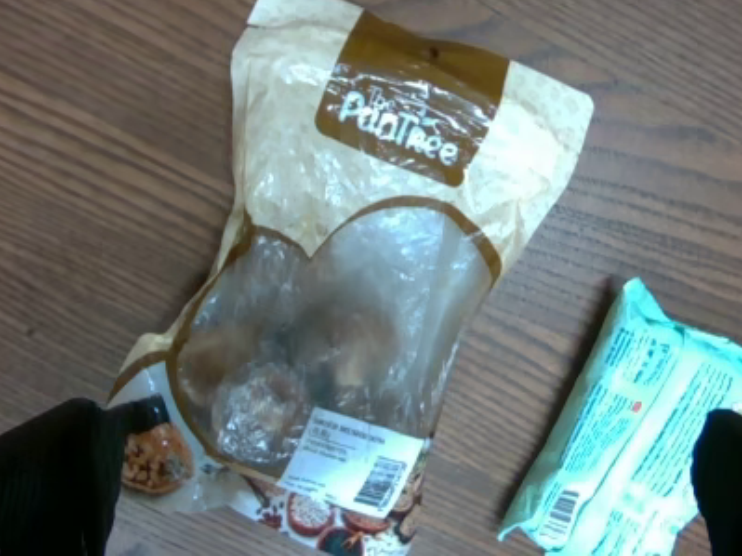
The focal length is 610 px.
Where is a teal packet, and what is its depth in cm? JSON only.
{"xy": [605, 503], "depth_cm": 26.3}
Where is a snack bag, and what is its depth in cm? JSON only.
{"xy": [410, 138], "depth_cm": 25.3}
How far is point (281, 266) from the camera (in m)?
0.23
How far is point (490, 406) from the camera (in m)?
0.28
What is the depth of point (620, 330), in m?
0.26
